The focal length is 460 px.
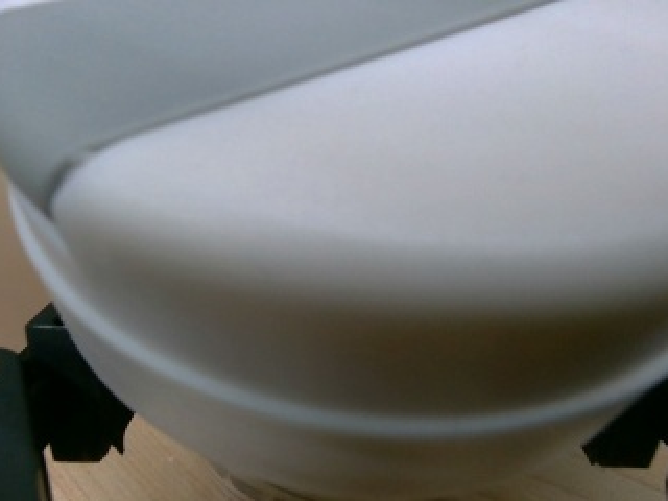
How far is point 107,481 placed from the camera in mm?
119

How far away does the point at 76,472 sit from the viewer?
120mm

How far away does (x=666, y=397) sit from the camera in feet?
0.25

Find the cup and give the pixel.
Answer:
[397,259]

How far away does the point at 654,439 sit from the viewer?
0.08 meters

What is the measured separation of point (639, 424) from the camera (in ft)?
0.26

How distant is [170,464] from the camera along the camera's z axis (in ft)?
0.41

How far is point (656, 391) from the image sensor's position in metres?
0.08
